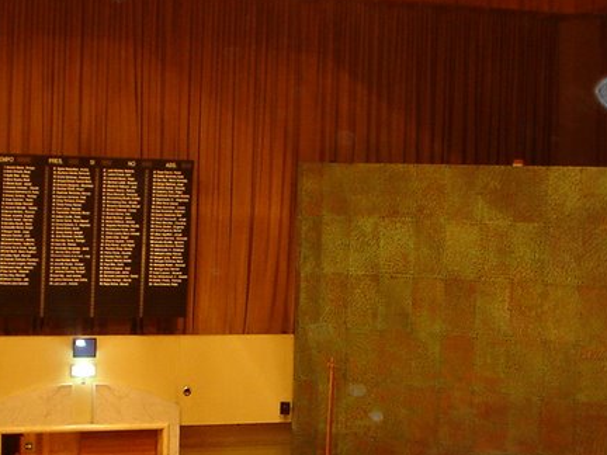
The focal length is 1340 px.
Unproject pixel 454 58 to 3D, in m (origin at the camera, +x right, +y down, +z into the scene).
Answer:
(1.76, -1.98, 15.75)

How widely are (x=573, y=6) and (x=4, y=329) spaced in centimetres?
750

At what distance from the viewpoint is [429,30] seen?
1562 cm

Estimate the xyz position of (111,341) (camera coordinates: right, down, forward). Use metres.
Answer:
(-2.05, 1.22, 14.30)

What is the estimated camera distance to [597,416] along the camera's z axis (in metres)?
13.4

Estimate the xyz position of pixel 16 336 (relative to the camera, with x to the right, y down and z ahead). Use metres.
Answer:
(-3.01, 1.14, 14.03)

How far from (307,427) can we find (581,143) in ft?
15.6

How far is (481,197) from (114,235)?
3.89 meters

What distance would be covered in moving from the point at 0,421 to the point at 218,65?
4.52 m

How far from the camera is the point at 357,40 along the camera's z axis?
1540 centimetres

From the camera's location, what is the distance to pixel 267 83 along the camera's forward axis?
593 inches

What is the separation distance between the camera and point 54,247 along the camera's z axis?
14.1 metres

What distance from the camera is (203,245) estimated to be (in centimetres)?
1480

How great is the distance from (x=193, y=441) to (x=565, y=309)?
4454mm

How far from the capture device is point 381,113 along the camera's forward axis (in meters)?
15.5

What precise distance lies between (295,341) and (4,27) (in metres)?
4.59

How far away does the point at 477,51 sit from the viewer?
51.9 feet

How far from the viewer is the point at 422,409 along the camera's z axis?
1408 centimetres
